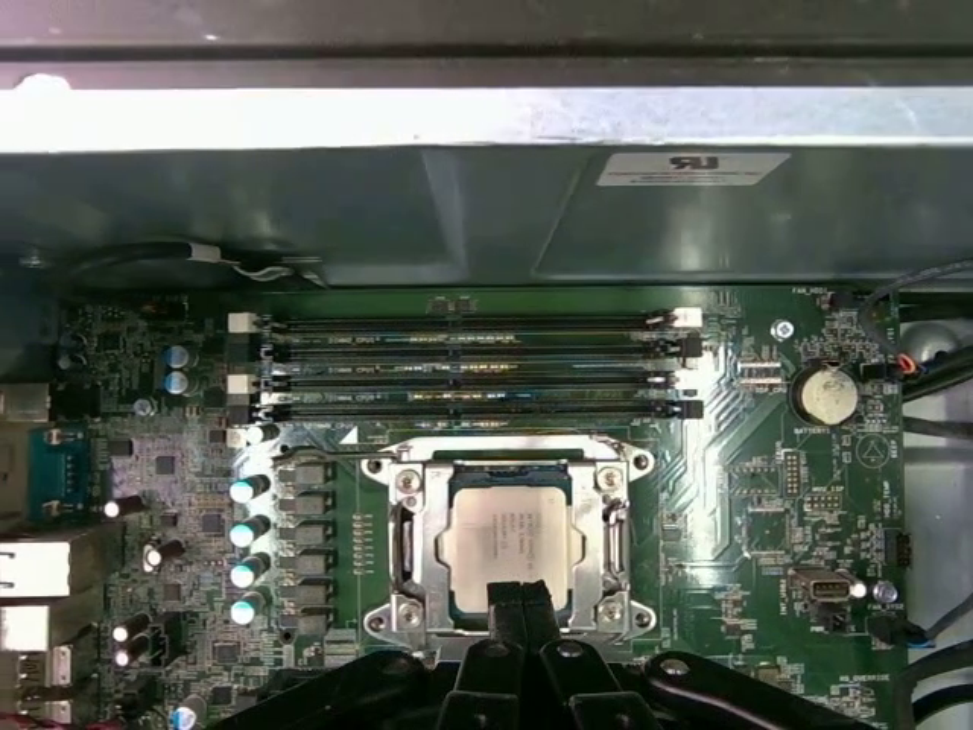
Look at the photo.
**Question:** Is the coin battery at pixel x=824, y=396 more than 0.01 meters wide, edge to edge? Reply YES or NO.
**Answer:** YES.

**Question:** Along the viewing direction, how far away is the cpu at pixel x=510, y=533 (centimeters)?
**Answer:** 20.5 centimeters.

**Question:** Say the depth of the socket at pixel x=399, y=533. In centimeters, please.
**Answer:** 20.9 centimeters.

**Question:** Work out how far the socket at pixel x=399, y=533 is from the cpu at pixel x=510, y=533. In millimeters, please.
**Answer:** 39 millimeters.

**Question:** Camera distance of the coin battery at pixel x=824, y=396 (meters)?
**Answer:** 0.210 meters.

